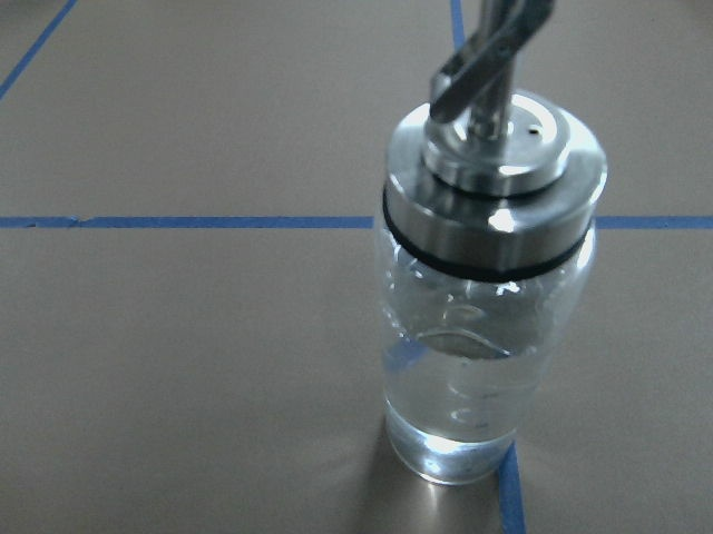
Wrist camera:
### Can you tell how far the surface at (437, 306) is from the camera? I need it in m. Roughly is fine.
0.13 m

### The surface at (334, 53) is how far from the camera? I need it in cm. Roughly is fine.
46 cm

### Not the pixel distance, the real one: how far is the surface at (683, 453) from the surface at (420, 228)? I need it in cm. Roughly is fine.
20 cm

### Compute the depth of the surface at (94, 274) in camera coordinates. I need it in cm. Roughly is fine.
32 cm

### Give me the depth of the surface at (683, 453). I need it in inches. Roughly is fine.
9 in

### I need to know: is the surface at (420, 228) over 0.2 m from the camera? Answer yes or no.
no

